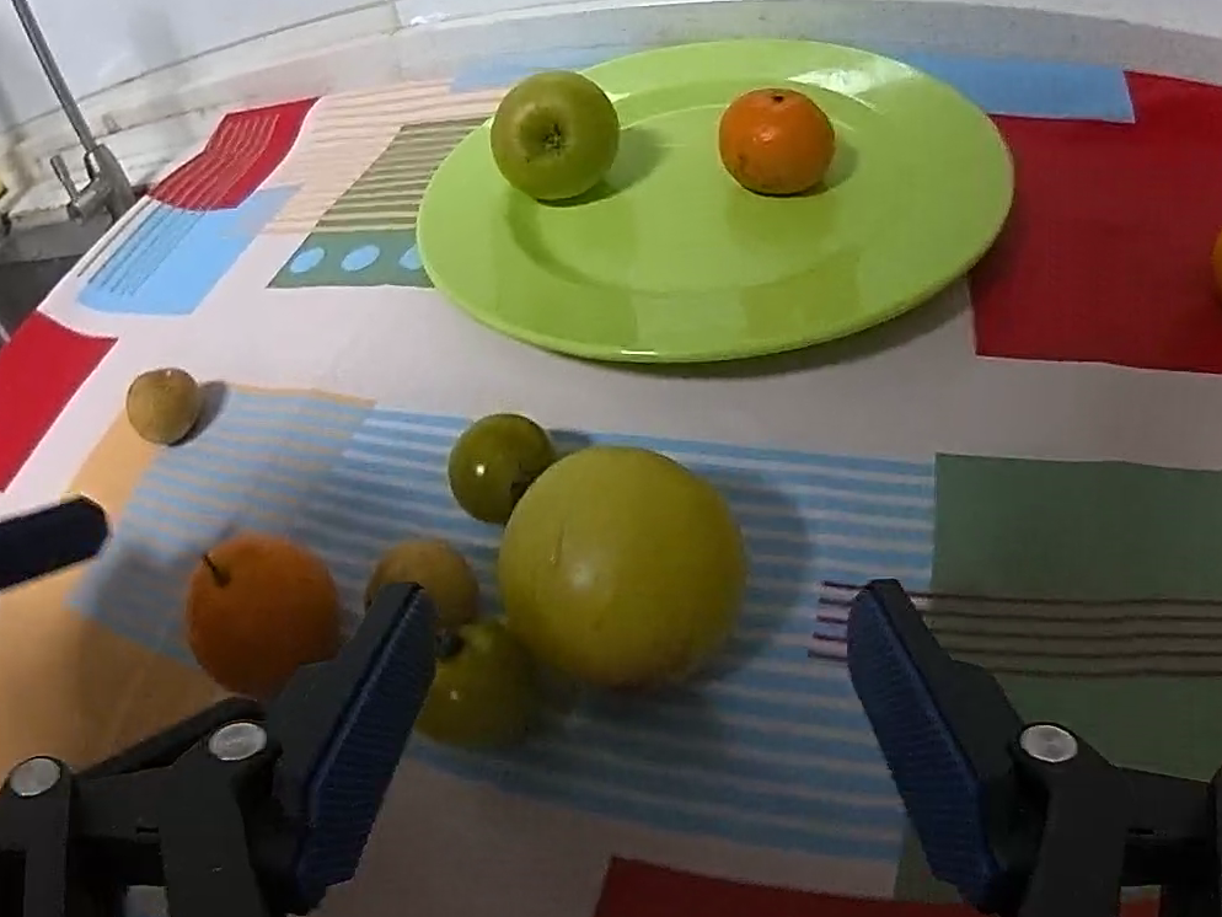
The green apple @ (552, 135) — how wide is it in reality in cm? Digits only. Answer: 4.7
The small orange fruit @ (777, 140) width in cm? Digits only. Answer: 4.1
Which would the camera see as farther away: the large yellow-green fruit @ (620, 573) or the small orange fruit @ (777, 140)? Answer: small orange fruit
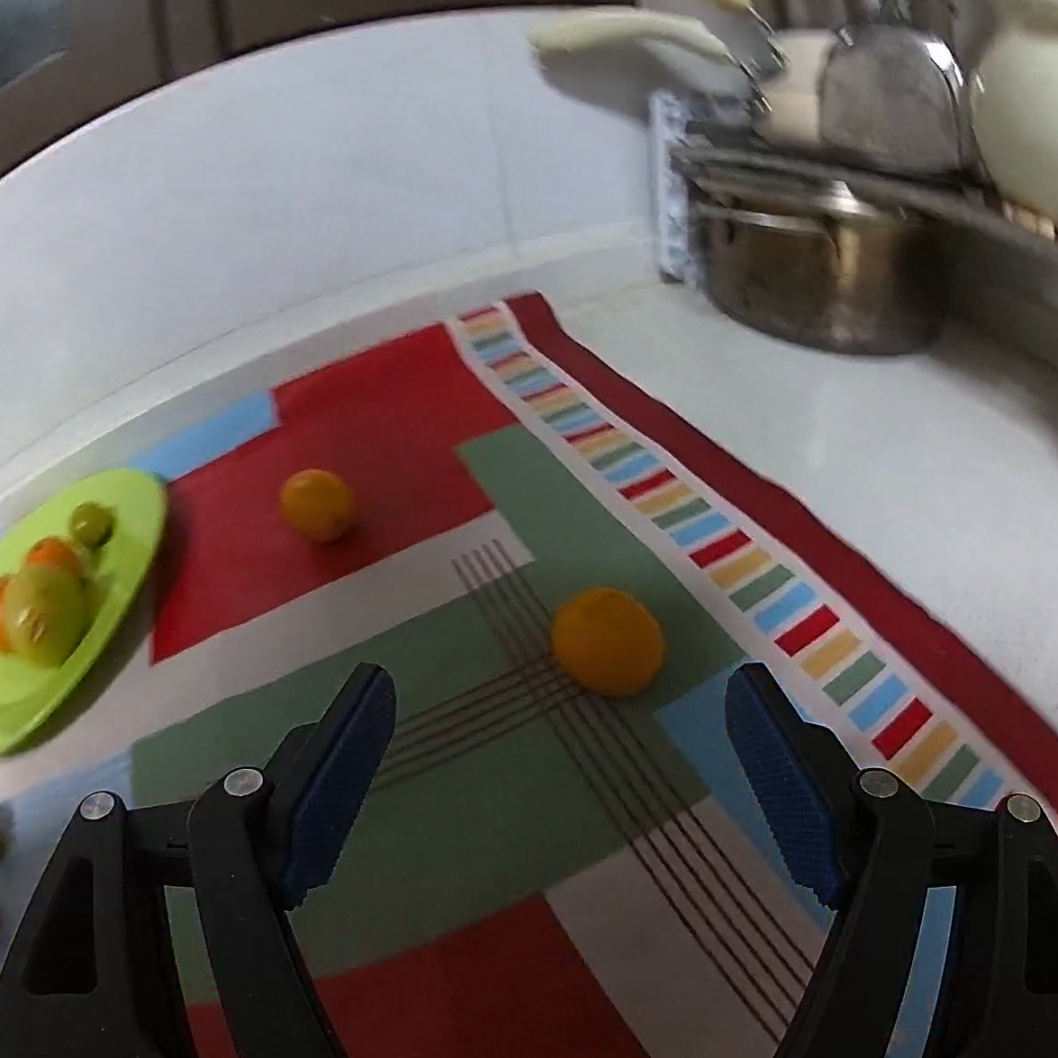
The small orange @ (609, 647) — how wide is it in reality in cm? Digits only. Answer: 3.6
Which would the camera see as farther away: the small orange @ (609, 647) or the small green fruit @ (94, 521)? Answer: small green fruit
